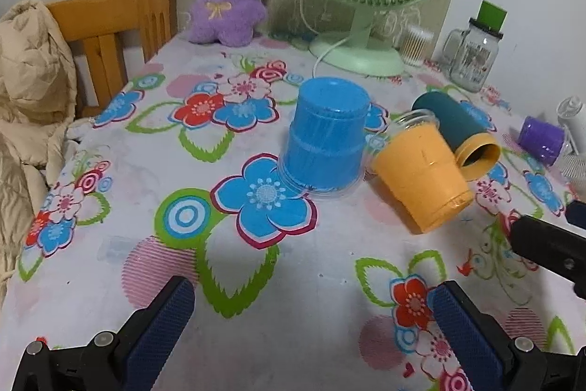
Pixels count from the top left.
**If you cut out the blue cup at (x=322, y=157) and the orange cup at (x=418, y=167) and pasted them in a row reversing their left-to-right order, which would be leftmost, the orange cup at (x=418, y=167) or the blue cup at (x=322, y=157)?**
the orange cup

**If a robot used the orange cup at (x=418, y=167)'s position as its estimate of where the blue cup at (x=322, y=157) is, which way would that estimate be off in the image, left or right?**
right

